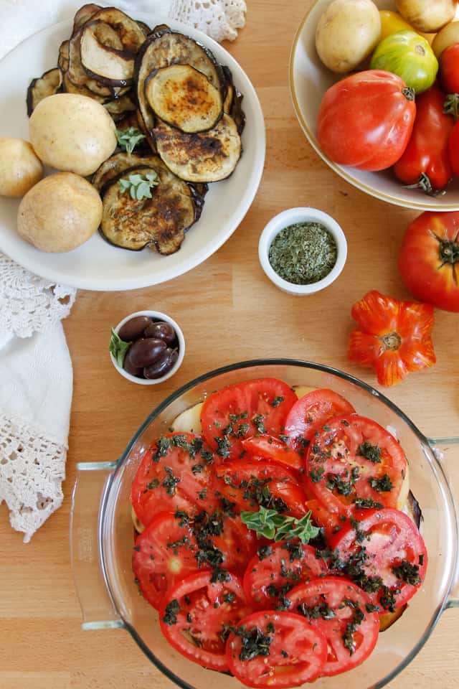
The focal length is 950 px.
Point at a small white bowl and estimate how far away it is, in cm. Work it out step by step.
Location: (291, 220)
Opposite edges: (285, 210), (319, 290)
Apparent span = √((319 - 285)² + (290 - 210)²) = 87 px
True span ≈ 6.8 cm
Depth = focal length × true span / apparent span = 950 × 6.8 / 87 = 74.3 cm
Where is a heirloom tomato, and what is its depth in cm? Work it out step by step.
Location: (366, 120)
Opposite edges: (334, 161), (399, 77)
Apparent span = √((399 - 334)² + (161 - 77)²) = 106 px
True span ≈ 7.8 cm
Depth = focal length × true span / apparent span = 950 × 7.8 / 106 = 69.9 cm
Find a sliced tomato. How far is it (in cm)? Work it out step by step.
Location: (383, 556)
Opposite edges: (358, 512), (408, 600)
Apparent span = √((408 - 358)² + (600 - 512)²) = 101 px
True span ≈ 7.1 cm
Depth = focal length × true span / apparent span = 950 × 7.1 / 101 = 66.8 cm
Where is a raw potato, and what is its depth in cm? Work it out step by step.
Location: (72, 133)
Opposite edges: (31, 113), (112, 152)
Apparent span = √((112 - 31)² + (152 - 113)²) = 90 px
True span ≈ 6.7 cm
Depth = focal length × true span / apparent span = 950 × 6.7 / 90 = 70.7 cm
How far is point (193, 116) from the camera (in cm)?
73.0
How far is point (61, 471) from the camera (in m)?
0.753
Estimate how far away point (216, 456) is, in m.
0.692
